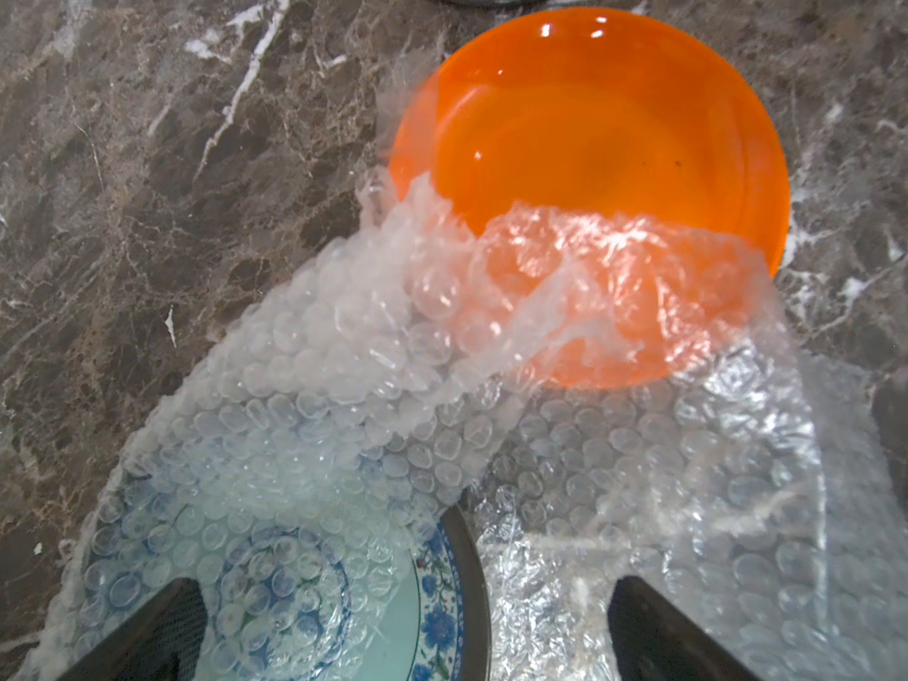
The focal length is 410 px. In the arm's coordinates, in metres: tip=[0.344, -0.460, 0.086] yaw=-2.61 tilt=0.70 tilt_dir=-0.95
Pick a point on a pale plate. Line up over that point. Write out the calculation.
Pale plate: pixel (395, 643)
Where the gripper would land: (418, 549)
Error right in the picture ~ -0.009 m
Error up in the picture ~ -0.032 m
Picture right, in the arm's axes = (cos(yaw), sin(yaw)) = (cos(-2.61), sin(-2.61)) = (-0.862, -0.507)
Picture up, in the arm's axes = (-sin(yaw), cos(yaw)) = (0.507, -0.862)
Move = error right * picture right + error up * picture up = -0.009 * (-0.862, -0.507) + (-0.032) * (0.507, -0.862) = (-0.008, 0.032) m
Target = tip + move = (0.344, -0.460) + (-0.008, 0.032) = (0.336, -0.428) m
Length of the move = sqrt((-0.008)**2 + 0.032**2) = 0.033 m
Already lined up (within 0.02 m)? 0.033 >= 0.02, so no
